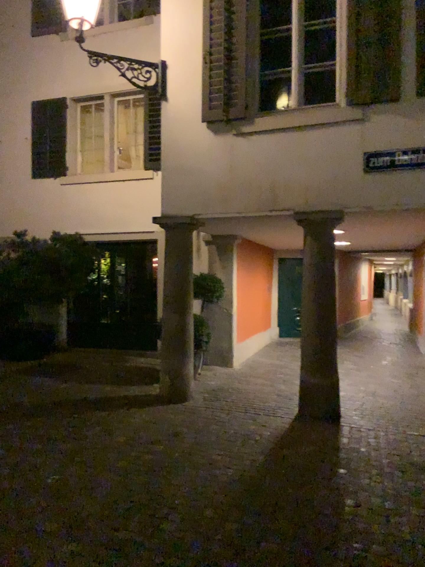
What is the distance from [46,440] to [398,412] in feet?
11.5

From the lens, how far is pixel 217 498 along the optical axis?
3.18m

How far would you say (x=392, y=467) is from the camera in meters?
3.73

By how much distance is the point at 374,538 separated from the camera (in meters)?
2.78

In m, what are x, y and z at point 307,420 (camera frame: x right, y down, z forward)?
(0.97, 1.45, 4.73)

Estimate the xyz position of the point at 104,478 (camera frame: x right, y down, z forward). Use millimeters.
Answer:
(-792, 1480, 3441)

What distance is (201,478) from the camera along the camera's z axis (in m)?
3.48

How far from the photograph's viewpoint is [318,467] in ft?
12.2

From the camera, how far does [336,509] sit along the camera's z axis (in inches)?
121

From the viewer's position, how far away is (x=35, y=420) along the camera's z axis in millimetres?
4547

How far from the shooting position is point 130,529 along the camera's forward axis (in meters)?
2.80

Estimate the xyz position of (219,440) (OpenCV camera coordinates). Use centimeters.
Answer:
(7, 147, 421)

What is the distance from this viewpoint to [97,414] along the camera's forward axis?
4871 mm

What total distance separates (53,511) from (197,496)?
938 millimetres
